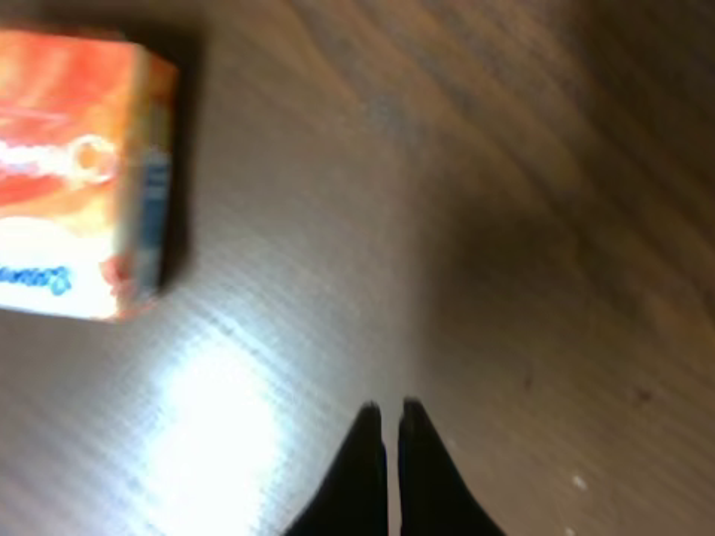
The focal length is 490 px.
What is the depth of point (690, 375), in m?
0.155
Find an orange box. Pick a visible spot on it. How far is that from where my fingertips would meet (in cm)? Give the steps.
Where the fingertips would meet: at (381, 443), depth ≈ 9.5 cm
Orange box: at (54, 101), depth ≈ 12.1 cm
Ahead = object depth − fingertip depth = 12.1 − 9.5 = 2.6 cm
Right of the fingertips ≈ -8.2 cm
Down from the fingertips ≈ -7.6 cm
Straight-line distance = √(ahead² + right² + down²) = √(2.6² + (-8.2)² + (-7.6)²) = 11.5 cm
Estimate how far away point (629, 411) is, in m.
0.157
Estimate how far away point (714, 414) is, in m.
0.156
